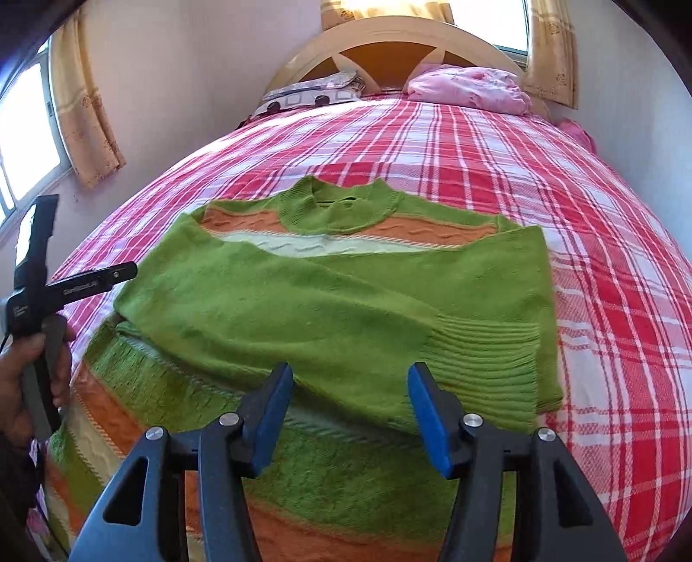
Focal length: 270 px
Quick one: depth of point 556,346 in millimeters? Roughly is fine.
~115 mm
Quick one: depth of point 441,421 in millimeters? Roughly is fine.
~73 mm
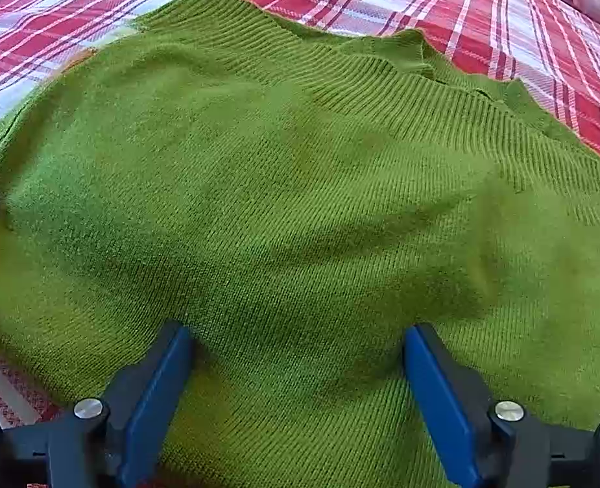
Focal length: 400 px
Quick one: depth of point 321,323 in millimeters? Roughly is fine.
~112 mm
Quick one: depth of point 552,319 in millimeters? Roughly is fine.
~120 mm
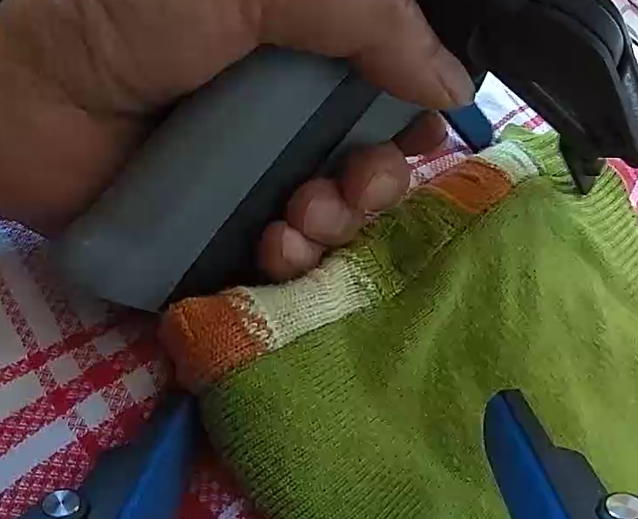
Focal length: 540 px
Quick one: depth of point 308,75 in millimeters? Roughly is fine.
~112 mm
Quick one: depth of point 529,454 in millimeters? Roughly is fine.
~87 mm
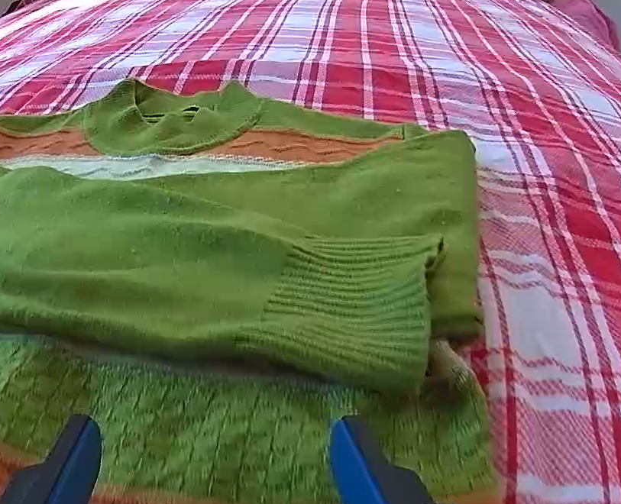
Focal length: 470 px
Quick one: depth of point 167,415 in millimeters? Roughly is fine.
~142 mm
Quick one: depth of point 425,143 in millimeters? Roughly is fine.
~267 mm
